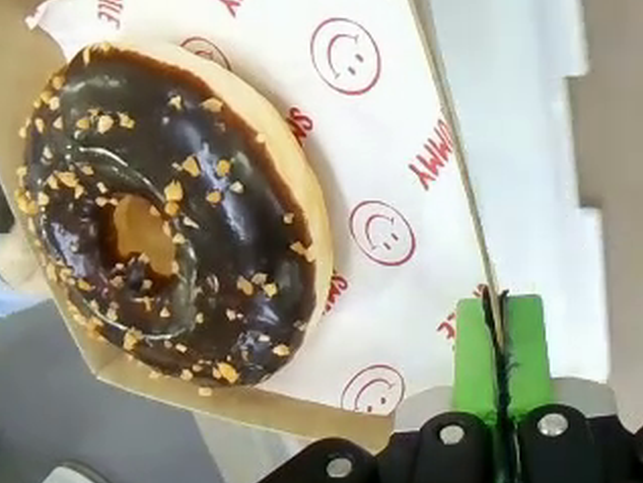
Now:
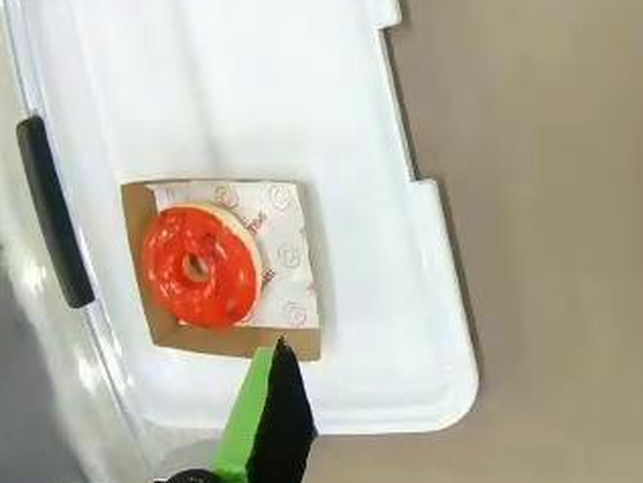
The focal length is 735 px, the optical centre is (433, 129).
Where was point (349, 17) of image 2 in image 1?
[532, 55]
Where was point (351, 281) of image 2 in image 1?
[504, 278]
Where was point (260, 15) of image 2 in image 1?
[441, 41]
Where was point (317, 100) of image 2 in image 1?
[492, 125]
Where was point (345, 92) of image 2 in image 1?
[520, 121]
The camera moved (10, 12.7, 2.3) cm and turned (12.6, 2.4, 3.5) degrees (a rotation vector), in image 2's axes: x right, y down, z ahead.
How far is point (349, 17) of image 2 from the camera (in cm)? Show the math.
Match in image 1: (532, 55)
Lens distortion: small
Without the rotation = (532, 55) rotated by (-12.6, -2.4, -3.5) degrees = (501, 212)
Shift in y = 212 − 17 = 195 px
Pixels from centre = 212 − 129 = 83 px
Depth = (focal length × move down − pixels from centre × move ahead) / shift = (735 × 12.7 − 83 × 2.3) / 195 = (9334.5 − 190.9) / 195 = 9143.6 / 195 = 46.9 cm
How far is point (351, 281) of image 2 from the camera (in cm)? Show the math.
Match in image 1: (504, 278)
Lens distortion: small
Without the rotation = (504, 278) rotated by (-12.6, -2.4, -3.5) degrees = (492, 452)
Shift in y = 452 − 281 = 171 px
Pixels from centre = 452 − 129 = 323 px
Depth = (focal length × move down − pixels from centre × move ahead) / shift = (735 × 12.7 − 323 × 2.3) / 171 = (9334.5 − 742.9) / 171 = 8591.6 / 171 = 50.2 cm
